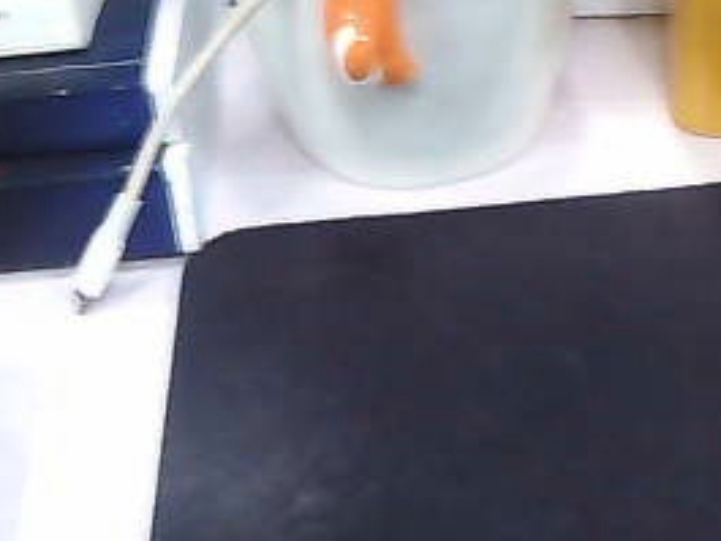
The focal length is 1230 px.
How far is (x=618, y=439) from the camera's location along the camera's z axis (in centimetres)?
27.4

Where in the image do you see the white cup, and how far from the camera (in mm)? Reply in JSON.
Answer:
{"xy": [409, 17], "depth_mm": 297}

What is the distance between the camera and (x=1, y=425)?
0.295 metres

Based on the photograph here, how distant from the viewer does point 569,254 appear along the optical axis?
32.0 cm

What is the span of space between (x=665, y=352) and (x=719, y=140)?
3.42 inches

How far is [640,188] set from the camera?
337 millimetres

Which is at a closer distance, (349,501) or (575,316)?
(349,501)

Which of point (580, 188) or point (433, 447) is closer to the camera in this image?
point (433, 447)

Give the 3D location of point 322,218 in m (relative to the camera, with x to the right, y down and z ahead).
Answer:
(-0.010, -0.014, 0.339)

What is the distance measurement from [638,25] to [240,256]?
0.162 meters

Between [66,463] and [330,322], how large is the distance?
7.1cm

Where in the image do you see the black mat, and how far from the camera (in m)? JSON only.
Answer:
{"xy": [654, 479], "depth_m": 0.266}

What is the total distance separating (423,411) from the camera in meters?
0.285

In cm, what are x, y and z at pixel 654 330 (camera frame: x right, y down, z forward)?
(7.0, 1.4, 29.8)

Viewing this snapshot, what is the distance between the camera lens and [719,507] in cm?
25.9

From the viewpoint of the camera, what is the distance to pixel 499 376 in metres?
0.291

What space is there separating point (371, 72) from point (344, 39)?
0.45 inches

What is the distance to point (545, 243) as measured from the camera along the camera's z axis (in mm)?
323

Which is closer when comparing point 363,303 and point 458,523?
point 458,523
